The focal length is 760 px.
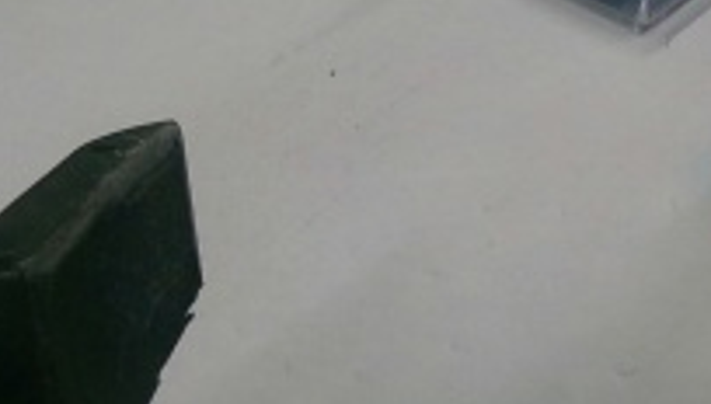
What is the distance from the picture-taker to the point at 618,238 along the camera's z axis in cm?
17.5

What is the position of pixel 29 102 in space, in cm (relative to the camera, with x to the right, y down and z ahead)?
(-10.7, -3.3, 26.4)

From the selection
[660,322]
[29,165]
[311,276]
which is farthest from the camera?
[29,165]

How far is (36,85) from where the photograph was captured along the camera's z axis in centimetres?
27.1

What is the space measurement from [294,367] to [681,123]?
0.118 m

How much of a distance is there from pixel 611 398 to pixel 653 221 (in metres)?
0.048

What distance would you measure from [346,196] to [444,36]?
0.230 ft

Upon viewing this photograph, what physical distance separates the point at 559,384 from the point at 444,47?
0.121 m

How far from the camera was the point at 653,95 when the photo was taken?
0.662ft

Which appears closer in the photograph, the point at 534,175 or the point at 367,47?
the point at 534,175

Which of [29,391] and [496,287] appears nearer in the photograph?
[29,391]

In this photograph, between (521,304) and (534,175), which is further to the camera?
(534,175)

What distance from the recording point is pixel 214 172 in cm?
22.2

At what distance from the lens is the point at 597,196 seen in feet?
0.603

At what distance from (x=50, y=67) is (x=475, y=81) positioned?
151 mm

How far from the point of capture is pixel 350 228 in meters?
0.196

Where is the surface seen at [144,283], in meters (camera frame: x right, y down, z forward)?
(-0.024, 0.010, 0.091)

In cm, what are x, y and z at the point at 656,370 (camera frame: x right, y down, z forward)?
(6.3, 3.5, 15.1)

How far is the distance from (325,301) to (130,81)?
120 millimetres

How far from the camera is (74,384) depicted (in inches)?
2.97

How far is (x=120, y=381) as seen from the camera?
0.084 metres

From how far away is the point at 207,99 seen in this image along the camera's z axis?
0.802ft

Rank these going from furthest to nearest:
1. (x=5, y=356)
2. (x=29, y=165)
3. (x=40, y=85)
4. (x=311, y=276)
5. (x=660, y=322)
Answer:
(x=40, y=85), (x=29, y=165), (x=311, y=276), (x=660, y=322), (x=5, y=356)
